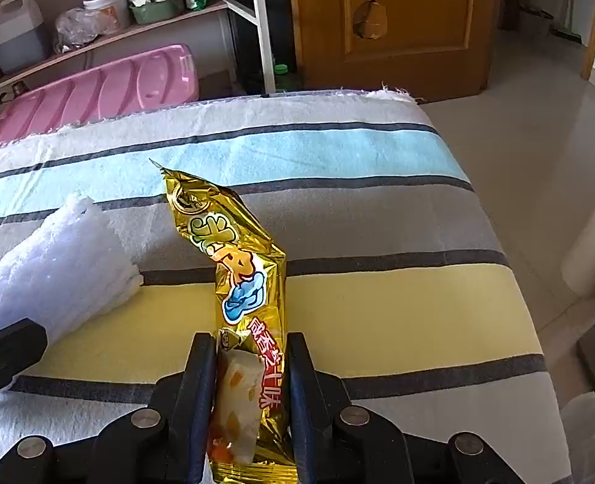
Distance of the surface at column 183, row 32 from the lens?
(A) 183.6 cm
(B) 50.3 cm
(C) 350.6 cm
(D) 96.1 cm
D
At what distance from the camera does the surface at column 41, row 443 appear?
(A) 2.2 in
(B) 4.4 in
A
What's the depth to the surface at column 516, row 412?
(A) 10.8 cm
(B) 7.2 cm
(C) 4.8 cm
A
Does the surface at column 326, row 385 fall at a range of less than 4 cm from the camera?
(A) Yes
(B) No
B
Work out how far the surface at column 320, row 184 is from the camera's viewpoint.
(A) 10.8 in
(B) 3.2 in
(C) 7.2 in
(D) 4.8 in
C
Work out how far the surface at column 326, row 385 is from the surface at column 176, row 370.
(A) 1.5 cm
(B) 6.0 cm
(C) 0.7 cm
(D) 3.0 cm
B
